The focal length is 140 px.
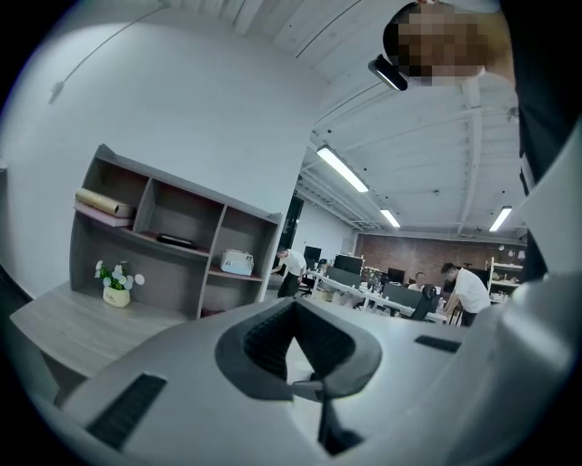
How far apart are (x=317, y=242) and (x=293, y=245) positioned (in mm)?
938

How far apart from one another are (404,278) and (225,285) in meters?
5.36

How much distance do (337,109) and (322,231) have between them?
3682 millimetres

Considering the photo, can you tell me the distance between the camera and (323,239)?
15.313 feet

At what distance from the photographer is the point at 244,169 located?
642 millimetres

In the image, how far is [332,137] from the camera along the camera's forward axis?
1.81 m

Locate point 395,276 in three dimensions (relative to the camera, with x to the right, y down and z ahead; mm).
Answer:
(3499, 1444, 3857)

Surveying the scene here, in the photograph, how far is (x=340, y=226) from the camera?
16.467ft

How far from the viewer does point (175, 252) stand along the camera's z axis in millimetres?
495

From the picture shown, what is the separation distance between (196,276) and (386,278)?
16.436 ft

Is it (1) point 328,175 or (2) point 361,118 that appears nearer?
(2) point 361,118

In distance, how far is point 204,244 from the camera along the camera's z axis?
22.29 inches

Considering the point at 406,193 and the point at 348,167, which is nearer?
the point at 348,167

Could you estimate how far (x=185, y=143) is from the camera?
47.2 cm

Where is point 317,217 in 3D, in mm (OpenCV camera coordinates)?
(898, -550, 4530)

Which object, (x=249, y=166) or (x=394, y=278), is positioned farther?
(x=394, y=278)

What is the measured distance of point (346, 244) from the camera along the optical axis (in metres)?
5.09

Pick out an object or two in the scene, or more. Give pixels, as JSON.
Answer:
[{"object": "flower pot", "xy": [114, 293]}]
